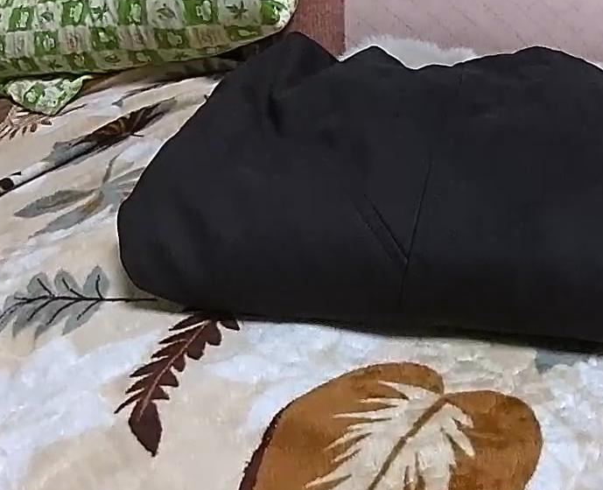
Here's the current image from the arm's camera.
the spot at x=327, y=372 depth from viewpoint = 10in.
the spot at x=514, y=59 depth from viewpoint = 15in.
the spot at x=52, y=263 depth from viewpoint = 13in.
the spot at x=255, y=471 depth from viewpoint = 8in.
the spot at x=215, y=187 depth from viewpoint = 12in.
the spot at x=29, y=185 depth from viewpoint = 20in.
